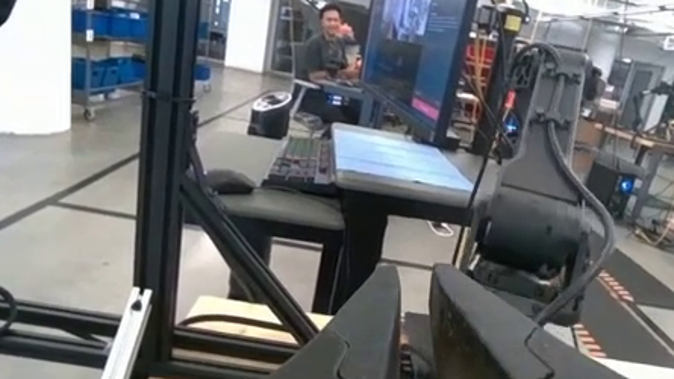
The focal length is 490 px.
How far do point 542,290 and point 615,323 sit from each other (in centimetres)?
296.2

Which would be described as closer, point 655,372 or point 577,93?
point 577,93

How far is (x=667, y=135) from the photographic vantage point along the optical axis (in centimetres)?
457.6

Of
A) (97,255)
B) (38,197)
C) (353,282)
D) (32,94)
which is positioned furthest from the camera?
(32,94)

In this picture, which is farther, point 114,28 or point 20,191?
point 114,28

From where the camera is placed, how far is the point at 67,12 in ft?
13.10

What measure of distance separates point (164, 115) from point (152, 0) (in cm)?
9.9

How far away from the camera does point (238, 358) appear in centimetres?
58.4

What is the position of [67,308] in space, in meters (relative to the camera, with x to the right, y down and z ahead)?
(-0.321, 0.142, 0.601)

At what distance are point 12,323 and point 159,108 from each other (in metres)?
0.34

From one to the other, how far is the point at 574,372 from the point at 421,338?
0.63 metres

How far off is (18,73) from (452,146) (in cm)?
381.9

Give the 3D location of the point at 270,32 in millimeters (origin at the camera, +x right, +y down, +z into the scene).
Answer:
(-674, -1616, 5160)

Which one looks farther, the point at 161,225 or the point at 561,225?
the point at 161,225

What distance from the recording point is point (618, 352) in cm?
244.9

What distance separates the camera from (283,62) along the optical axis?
531.5cm

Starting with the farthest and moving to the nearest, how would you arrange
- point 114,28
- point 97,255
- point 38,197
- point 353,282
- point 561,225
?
point 114,28 > point 38,197 > point 97,255 > point 353,282 > point 561,225

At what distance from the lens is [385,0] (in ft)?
3.97

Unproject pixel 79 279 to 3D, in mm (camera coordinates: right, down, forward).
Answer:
(-1155, 408, 2270)

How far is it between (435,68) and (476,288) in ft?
2.50

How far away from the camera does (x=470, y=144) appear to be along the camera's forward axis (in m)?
1.41

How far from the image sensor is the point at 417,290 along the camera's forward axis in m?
2.69

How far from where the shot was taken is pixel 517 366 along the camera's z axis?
0.06 m
